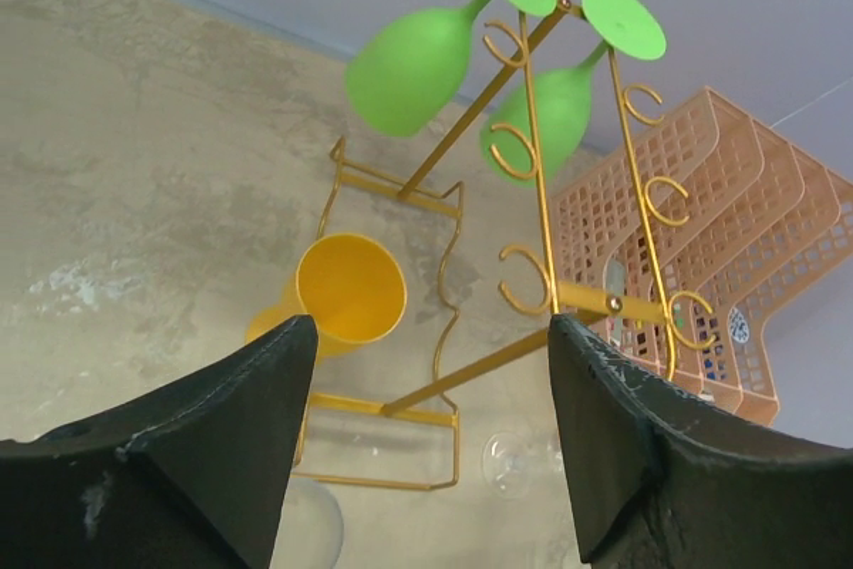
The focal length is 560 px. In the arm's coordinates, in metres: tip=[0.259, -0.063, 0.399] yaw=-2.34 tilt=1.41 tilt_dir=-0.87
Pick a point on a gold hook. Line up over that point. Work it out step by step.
Gold hook: pixel (522, 53)
Going straight down, the gripper lands at: (188, 483)
Offset right in the image ~ 0.087 m
Offset up in the image ~ 0.211 m
Image right, in the arm's axes = (cos(yaw), sin(yaw)) = (cos(-2.34), sin(-2.34)) = (-0.696, -0.718)
Image up, in the arm's axes = (-sin(yaw), cos(yaw)) = (0.718, -0.696)
Move = offset right * image right + offset up * image up = 0.087 * (-0.696, -0.718) + 0.211 * (0.718, -0.696) = (0.091, -0.209) m
New position = tip + move = (0.259, -0.063) + (0.091, -0.209) = (0.350, -0.272) m
Length of the move = sqrt(0.091**2 + (-0.209)**2) = 0.228 m
Lined up already (within 0.02 m)? 0.228 >= 0.02, so no
